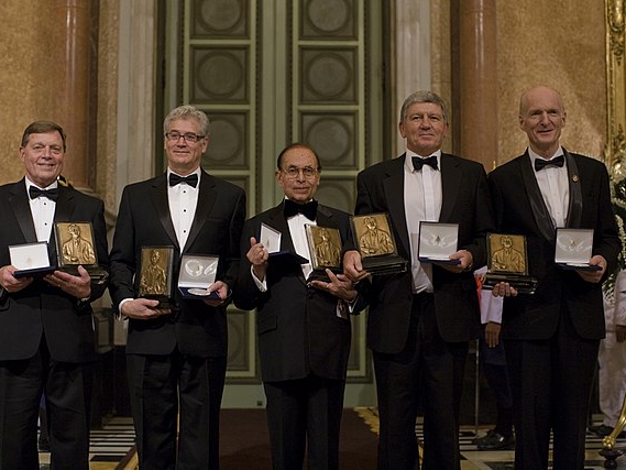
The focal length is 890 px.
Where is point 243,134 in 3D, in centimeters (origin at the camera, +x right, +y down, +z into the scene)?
(-66, -95, 841)

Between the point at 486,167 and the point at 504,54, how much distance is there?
1170mm

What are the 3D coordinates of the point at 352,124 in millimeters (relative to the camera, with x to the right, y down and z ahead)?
(377, -1046, 8474)

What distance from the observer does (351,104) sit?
8.48 metres

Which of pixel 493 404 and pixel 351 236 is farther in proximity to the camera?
pixel 493 404

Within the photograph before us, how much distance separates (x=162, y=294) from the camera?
3.80 metres

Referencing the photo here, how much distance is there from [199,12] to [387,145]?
219cm

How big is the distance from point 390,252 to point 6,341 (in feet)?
5.51

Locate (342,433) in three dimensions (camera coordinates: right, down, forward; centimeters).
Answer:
(23, 153, 689)

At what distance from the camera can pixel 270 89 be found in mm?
8418

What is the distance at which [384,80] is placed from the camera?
333 inches

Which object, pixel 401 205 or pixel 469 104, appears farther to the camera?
pixel 469 104

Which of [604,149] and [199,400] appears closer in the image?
[199,400]

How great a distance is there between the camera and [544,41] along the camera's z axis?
26.6 ft

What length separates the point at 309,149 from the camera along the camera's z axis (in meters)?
4.02

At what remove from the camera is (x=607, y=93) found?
26.5ft

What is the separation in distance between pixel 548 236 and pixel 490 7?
14.2 feet

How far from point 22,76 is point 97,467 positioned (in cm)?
395

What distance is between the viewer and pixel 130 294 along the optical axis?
392 centimetres

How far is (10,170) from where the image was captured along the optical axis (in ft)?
25.6

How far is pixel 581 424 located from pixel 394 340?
3.05 feet
